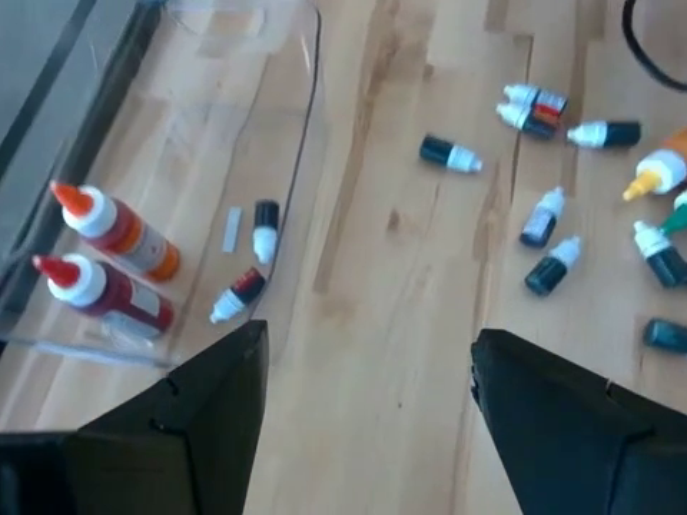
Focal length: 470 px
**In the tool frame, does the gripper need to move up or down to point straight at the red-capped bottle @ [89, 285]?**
down

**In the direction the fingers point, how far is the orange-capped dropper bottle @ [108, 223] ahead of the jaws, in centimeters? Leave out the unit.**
18.5

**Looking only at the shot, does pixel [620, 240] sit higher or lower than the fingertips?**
higher

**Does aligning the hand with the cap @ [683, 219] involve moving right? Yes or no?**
yes

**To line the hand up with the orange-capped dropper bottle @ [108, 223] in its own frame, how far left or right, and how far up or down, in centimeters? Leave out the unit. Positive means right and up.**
-15.3, -2.1

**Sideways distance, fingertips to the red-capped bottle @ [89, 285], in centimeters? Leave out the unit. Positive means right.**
-15.4

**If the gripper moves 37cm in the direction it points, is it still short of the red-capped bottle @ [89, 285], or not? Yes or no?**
no

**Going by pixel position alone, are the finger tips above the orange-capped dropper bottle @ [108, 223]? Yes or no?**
no

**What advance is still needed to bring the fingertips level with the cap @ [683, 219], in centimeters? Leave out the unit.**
22.8

